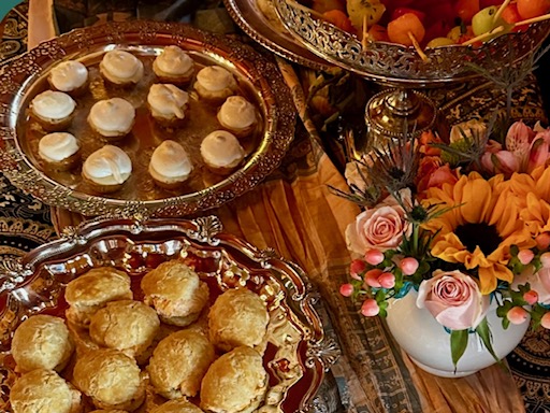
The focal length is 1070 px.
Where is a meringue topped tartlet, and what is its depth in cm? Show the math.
Pixel: (106, 169)
Opposite edges: (84, 177), (130, 159)
Span in the image = √((130 - 84)² + (177 - 159)²) = 49 px
Actual span ≈ 4.6 cm
Depth = focal length × actual span / span in the image = 1070 × 4.6 / 49 = 100.4 cm
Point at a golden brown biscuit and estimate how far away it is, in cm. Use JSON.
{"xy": [233, 386], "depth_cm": 83.6}
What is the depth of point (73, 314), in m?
0.903
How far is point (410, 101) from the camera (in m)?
0.983
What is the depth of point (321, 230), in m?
0.983
